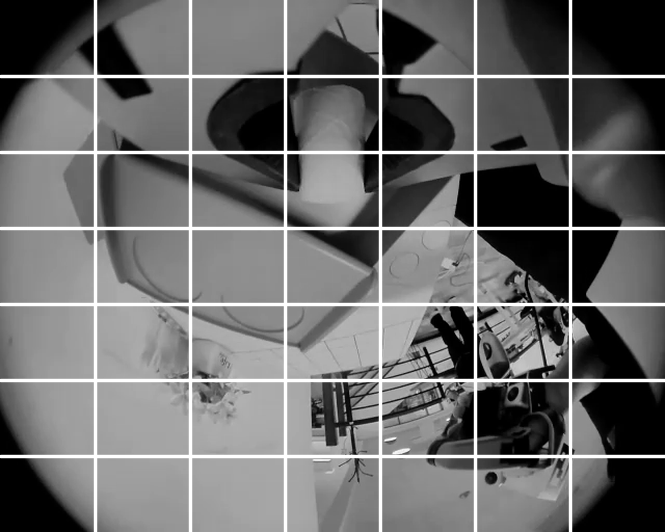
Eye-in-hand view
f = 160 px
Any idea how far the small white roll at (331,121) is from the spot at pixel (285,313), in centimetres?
about 16.6 cm
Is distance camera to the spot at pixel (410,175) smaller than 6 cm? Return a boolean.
false
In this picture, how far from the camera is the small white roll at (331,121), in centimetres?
about 7.6 cm
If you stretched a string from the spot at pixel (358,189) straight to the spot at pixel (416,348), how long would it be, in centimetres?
about 239.4 cm
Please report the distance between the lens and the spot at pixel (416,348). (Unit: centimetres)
about 185.1 cm
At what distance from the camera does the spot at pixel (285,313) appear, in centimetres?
about 15.5 cm
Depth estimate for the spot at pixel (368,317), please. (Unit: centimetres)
about 29.7 cm
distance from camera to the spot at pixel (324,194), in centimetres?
about 10.2 cm
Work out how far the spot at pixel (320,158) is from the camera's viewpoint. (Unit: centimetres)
about 8.9 cm
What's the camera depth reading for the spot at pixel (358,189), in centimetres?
about 10.1 cm
